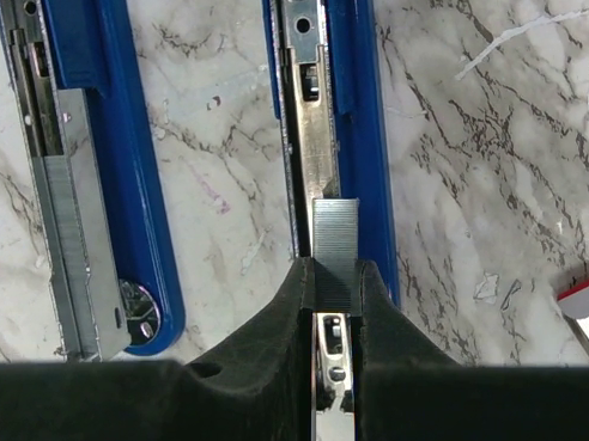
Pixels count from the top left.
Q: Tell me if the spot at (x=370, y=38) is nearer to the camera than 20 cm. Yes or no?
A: Yes.
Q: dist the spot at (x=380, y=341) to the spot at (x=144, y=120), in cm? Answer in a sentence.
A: distance from the spot at (x=380, y=341) to the spot at (x=144, y=120) is roughly 14.1 cm
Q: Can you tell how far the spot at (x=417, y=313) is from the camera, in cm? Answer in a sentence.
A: Measured from the camera, the spot at (x=417, y=313) is 18.5 cm away.
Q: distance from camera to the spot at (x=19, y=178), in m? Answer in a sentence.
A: Measured from the camera, the spot at (x=19, y=178) is 0.223 m away.
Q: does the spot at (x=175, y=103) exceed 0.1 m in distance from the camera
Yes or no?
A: Yes.
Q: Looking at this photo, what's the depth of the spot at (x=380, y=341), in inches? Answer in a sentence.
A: The distance between the lens and the spot at (x=380, y=341) is 3.4 in.
